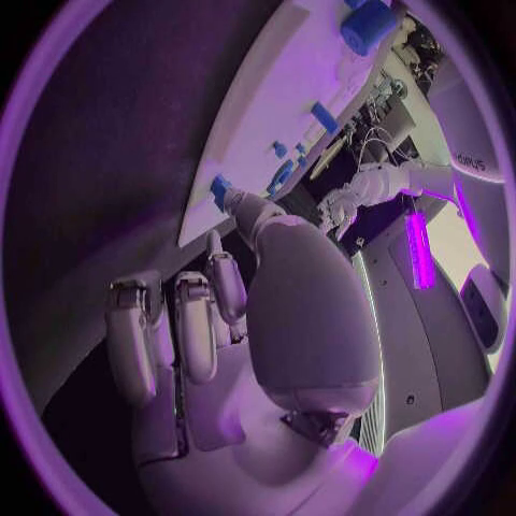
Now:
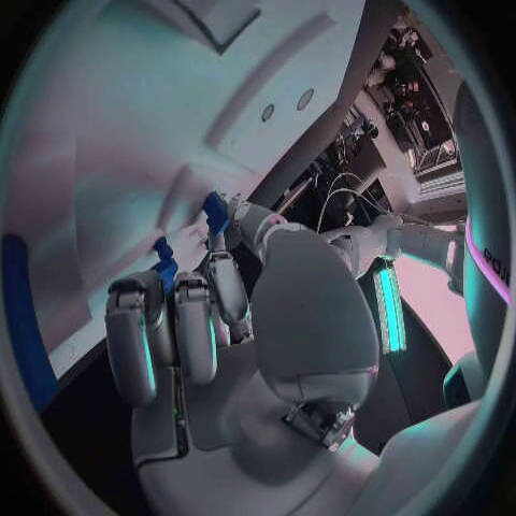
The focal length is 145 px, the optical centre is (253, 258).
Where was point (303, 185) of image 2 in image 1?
[338, 144]
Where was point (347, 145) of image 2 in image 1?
[378, 104]
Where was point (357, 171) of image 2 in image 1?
[388, 128]
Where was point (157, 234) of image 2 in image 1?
[301, 138]
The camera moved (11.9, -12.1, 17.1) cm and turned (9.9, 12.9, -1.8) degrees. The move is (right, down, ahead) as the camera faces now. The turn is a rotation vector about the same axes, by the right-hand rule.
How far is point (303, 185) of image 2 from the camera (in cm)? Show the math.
Same point in image 1: (338, 144)
Lens distortion: too large to triangulate
Depth ≈ 135.8 cm
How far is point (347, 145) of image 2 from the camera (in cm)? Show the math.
Same point in image 1: (378, 104)
Lens distortion: too large to triangulate
Depth ≈ 102.3 cm
